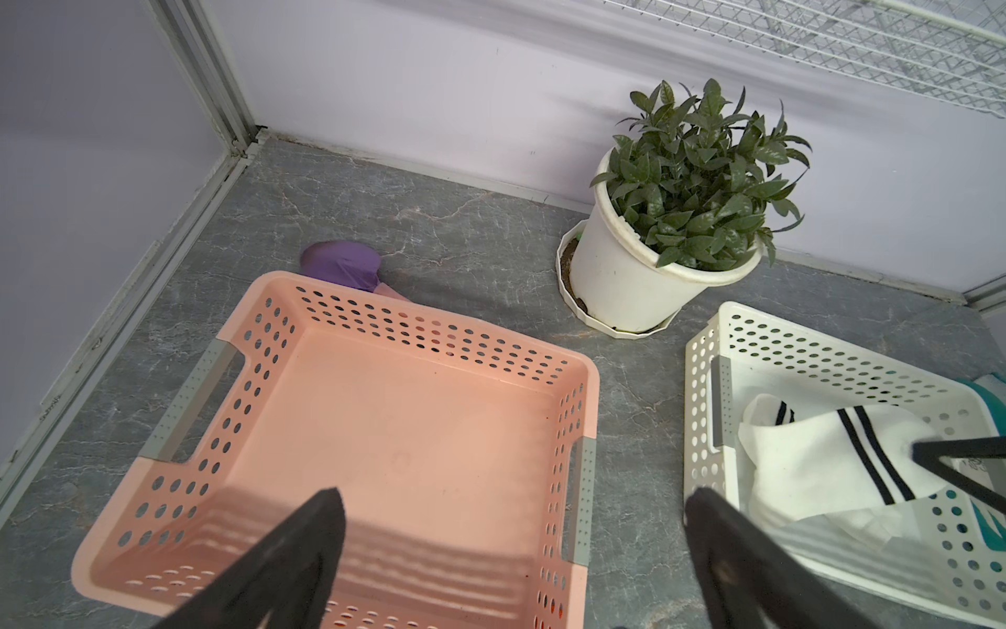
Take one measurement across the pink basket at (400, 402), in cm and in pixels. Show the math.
Physical span: about 30.3 cm
Edge pixels: (150, 438), (593, 470)
Span in pixels = sqrt((593 - 150)^2 + (470 - 438)^2) = 444 px
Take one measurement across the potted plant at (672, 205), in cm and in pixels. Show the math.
Physical span: about 16.9 cm
Edge pixels: (598, 173), (774, 251)
Span in pixels = sqrt((774 - 598)^2 + (251 - 173)^2) = 193 px
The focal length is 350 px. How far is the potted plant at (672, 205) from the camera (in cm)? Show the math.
Distance from the camera = focal length * physical span / span in pixels = 350 * 16.9 / 193 = 30.6 cm
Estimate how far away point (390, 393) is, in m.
0.345
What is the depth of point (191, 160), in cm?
44.0
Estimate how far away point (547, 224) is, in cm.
48.9
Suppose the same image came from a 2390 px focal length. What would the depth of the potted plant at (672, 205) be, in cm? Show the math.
Distance from the camera = focal length * physical span / span in pixels = 2390 * 16.9 / 193 = 209.3 cm
